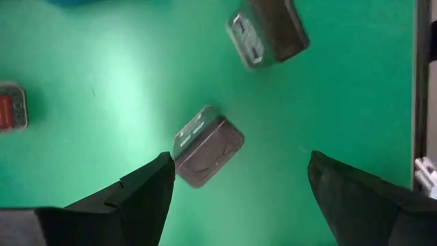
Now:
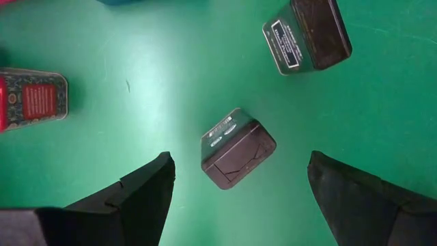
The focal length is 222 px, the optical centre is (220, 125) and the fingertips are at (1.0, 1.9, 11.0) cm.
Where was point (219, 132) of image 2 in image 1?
[189, 131]
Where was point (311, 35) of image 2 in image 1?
[269, 29]
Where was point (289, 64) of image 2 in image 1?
[254, 57]
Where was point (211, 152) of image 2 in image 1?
[180, 152]
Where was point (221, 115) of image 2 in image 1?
[192, 113]
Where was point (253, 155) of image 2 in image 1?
[222, 151]
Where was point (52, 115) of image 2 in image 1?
[8, 127]
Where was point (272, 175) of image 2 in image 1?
[243, 169]
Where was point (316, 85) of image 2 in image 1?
[283, 77]
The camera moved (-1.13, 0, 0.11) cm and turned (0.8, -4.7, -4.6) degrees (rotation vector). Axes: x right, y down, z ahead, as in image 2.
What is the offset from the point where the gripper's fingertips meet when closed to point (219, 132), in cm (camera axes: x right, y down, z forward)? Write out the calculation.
Same point in image 1: (189, 131)
Lens distortion: small
Without the rotation = (189, 131) rotated by (-0.8, 4.7, 4.6) degrees = (207, 132)
Parallax in x = 207 - 219 = -12 px
Pixels from centre = 207 - 220 = -13 px
Depth = (focal length × move right - pixels from centre × move ahead) / parallax = (222 × (-1.13) - (-13) × 0.11) / (-12) = (-250.86 - (-1.43)) / (-12) = -249.43 / (-12) = 20.8 cm
Right of the camera = (x - centre x) × depth / focal length = (219 - 220) × 20.8 / 222 = -0.1 cm
Down from the camera = (y - centre y) × depth / focal length = (132 - 125) × 20.8 / 222 = 0.7 cm
From the fingertips = (right, down, depth) - fingertips = (-0.1, 0.7, 20.8) - (1.0, 1.9, 11.0) = (-1.1, -1.2, 9.8) cm
Between the fingers? no
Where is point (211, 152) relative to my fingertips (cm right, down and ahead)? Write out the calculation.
Same point in image 1: (180, 152)
Lens distortion: small
Without the rotation = (180, 152) rotated by (-0.8, 4.7, 4.6) degrees = (196, 152)
Parallax in x = 196 - 211 = -15 px
Pixels from centre = 196 - 220 = -24 px
Depth = (focal length × move right - pixels from centre × move ahead) / parallax = (222 × (-1.13) - (-24) × 0.11) / (-15) = (-250.86 - (-2.64)) / (-15) = -248.22 / (-15) = 16.5 cm
Right of the camera = (x - centre x) × depth / focal length = (211 - 220) × 16.5 / 222 = -0.7 cm
Down from the camera = (y - centre y) × depth / focal length = (152 - 125) × 16.5 / 222 = 2.0 cm
From the fingertips = (right, down, depth) - fingertips = (-0.7, 2.0, 16.5) - (1.0, 1.9, 11.0) = (-1.7, 0.1, 5.5) cm
Between the fingers? no
